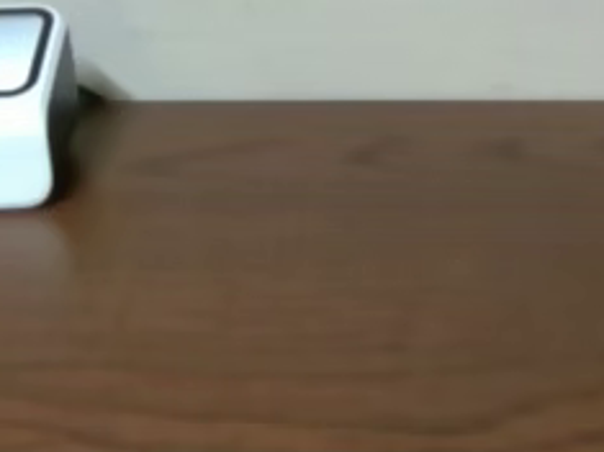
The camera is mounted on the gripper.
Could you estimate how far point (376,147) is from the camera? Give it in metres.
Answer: It's about 0.541 m away.
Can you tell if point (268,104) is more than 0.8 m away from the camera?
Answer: No
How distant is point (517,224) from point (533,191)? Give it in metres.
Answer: Straight line: 0.040 m.
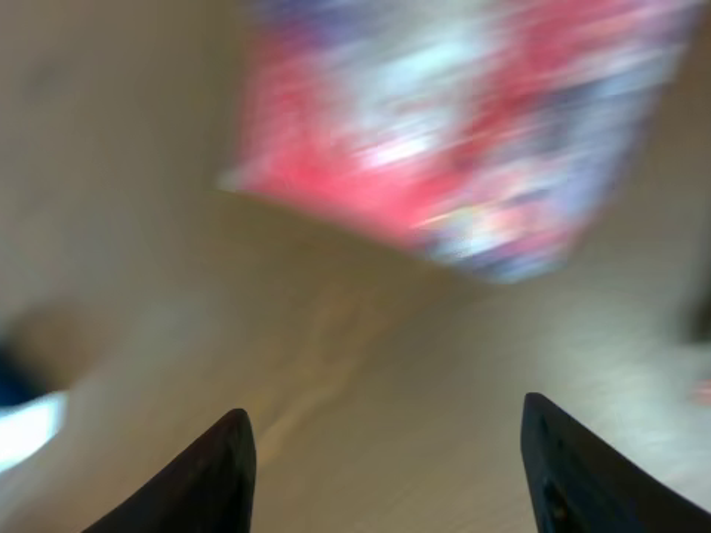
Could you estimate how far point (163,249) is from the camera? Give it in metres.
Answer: It's about 0.300 m away.
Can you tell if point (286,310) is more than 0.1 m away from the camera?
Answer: Yes
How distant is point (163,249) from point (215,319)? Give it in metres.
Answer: Straight line: 0.053 m.
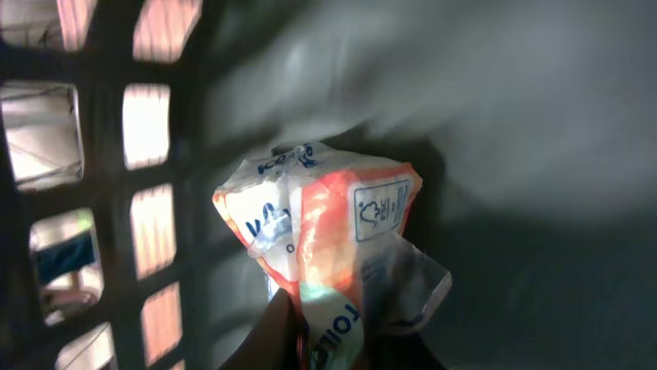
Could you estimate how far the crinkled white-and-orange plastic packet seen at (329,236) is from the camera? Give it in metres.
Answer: It's about 0.063 m away.
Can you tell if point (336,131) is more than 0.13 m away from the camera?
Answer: No
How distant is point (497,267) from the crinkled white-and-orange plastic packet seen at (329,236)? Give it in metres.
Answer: Straight line: 0.055 m.
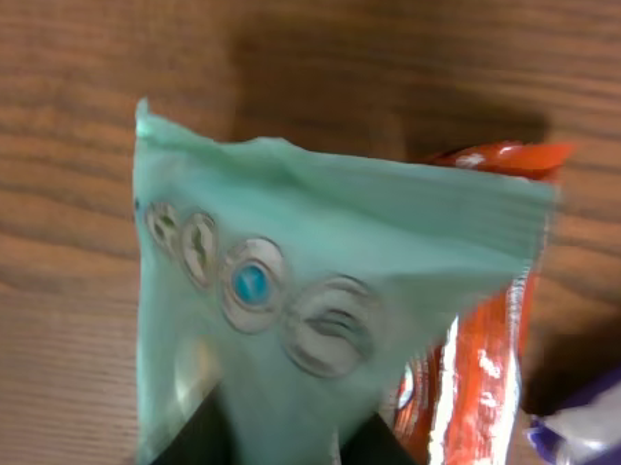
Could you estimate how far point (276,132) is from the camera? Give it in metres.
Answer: It's about 0.162 m away.
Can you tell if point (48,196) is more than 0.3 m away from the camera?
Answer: No
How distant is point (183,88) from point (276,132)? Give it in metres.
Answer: Straight line: 0.037 m.
